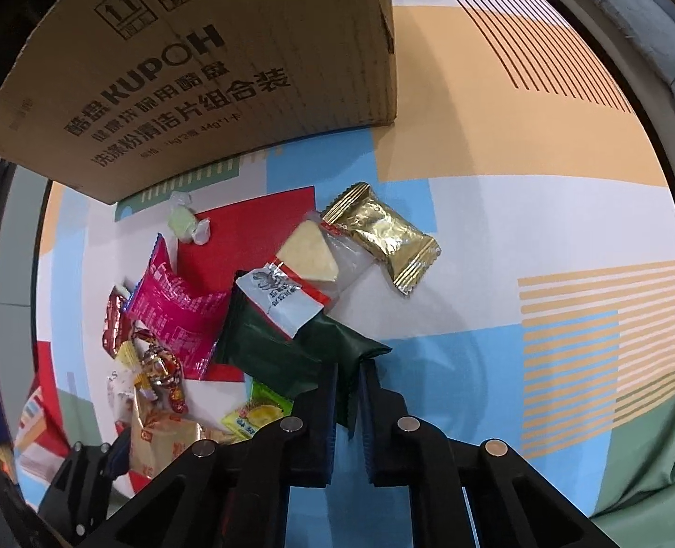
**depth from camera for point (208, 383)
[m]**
0.154 m.

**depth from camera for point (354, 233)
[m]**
0.142 m.

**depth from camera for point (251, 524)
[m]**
0.041 m.

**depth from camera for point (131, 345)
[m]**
0.153 m.

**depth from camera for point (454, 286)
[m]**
0.140 m.

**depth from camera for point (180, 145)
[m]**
0.135 m.

